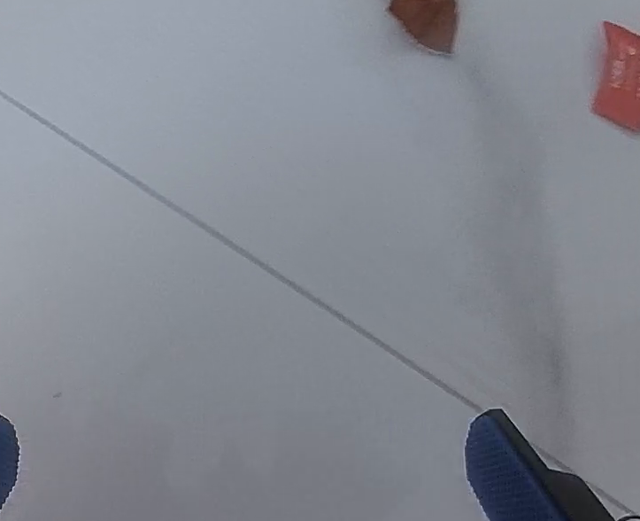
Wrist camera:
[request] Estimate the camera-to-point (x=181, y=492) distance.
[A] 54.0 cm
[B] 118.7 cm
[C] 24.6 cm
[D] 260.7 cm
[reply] [C] 24.6 cm
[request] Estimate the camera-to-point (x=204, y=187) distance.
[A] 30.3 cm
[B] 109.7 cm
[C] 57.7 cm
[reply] [A] 30.3 cm
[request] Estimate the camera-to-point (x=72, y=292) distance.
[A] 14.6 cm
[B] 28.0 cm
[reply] [B] 28.0 cm
